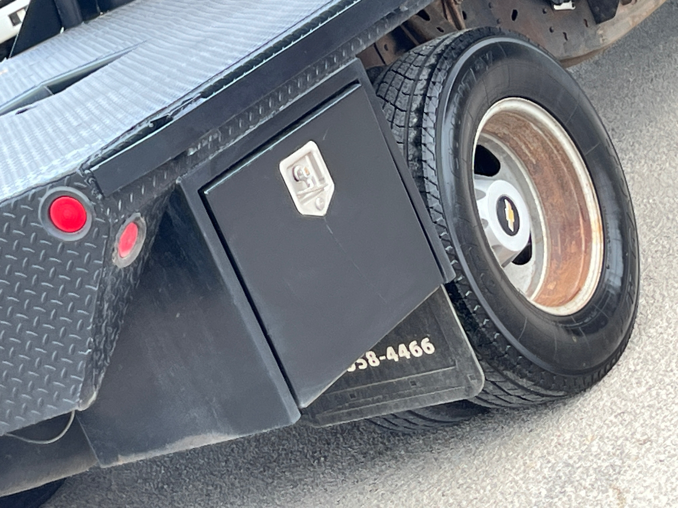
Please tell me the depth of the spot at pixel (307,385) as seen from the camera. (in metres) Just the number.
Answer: 2.01
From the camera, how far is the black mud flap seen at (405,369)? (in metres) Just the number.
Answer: 2.35
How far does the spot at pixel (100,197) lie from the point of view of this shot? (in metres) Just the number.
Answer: 1.74
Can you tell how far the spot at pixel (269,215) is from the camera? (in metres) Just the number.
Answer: 1.95
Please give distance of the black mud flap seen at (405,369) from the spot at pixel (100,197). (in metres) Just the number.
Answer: 0.83
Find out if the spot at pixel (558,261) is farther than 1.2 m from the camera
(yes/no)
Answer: Yes
